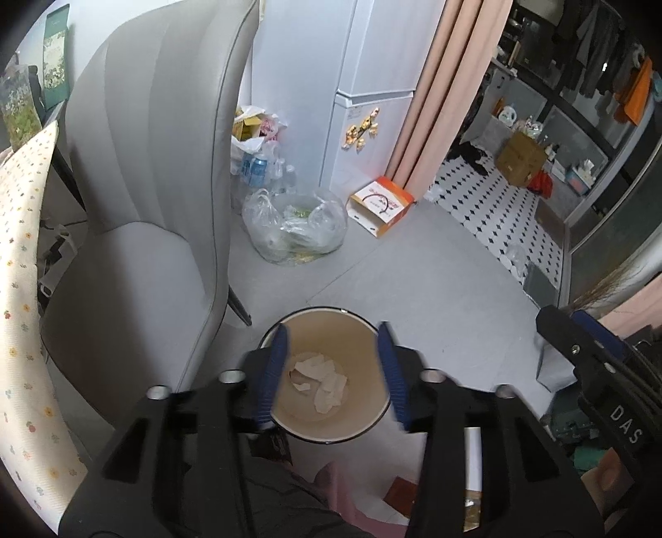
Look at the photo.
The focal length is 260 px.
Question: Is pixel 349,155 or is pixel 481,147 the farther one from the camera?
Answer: pixel 481,147

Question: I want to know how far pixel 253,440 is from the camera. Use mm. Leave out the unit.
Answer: 589

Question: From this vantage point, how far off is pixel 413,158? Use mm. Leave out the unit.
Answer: 1070

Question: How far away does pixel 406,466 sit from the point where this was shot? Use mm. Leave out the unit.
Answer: 634

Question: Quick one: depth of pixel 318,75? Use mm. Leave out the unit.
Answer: 638

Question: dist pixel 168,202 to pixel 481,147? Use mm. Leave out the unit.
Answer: 2728

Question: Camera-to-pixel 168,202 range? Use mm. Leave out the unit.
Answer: 400

